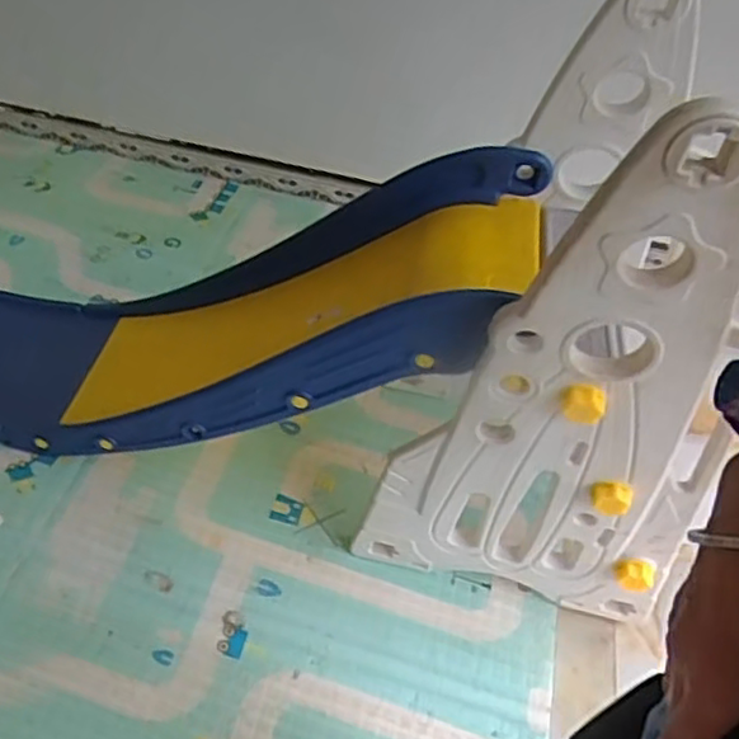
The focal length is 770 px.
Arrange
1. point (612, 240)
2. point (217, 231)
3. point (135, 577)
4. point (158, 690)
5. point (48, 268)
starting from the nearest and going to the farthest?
point (612, 240) < point (158, 690) < point (135, 577) < point (48, 268) < point (217, 231)

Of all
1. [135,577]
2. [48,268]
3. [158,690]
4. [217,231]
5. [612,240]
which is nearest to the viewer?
[612,240]

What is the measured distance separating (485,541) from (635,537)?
221 mm

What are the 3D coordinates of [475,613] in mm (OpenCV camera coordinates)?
(167, 395, 1320)

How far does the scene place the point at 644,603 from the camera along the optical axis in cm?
133.0

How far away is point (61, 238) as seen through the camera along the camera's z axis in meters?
1.814

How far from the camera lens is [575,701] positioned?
122.7cm

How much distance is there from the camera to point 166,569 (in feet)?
4.224

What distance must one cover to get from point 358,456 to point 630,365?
25.78 inches

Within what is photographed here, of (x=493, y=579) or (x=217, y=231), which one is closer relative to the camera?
(x=493, y=579)

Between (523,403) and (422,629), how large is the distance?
0.457m

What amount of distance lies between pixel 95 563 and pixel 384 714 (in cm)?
51.6

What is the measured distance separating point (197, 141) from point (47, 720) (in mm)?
1477

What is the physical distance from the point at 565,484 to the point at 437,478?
181 millimetres

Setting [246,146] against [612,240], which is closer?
[612,240]

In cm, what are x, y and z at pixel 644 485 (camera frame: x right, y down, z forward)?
(37.2, 15.6, 112.4)

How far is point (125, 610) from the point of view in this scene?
1235mm

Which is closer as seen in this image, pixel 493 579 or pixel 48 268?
pixel 493 579

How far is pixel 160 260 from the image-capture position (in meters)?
1.822

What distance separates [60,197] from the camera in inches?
77.13

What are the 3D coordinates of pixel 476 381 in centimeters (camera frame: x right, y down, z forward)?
(13.7, 1.4, 102.8)

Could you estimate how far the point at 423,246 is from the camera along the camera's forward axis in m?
1.353

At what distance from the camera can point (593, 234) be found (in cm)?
85.1
